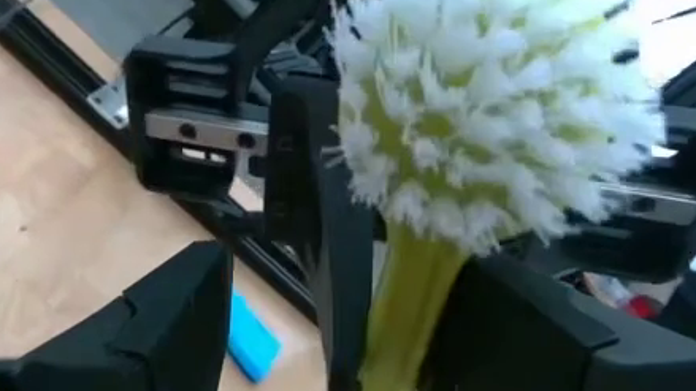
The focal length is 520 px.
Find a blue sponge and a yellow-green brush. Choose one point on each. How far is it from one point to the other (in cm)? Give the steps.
Blue sponge: at (256, 347), depth ≈ 50.2 cm
Yellow-green brush: at (498, 119), depth ≈ 5.9 cm
Offset across the image ≈ 19.8 cm
Depth offset = 50.2 - 5.9 = 44.3 cm
Distance = sqrt(offset across the image^2 + depth offset^2) = sqrt(19.8^2 + 44.3^2) = 48.5 cm
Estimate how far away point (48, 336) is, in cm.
36.1
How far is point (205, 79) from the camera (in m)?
0.178
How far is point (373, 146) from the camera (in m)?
0.066
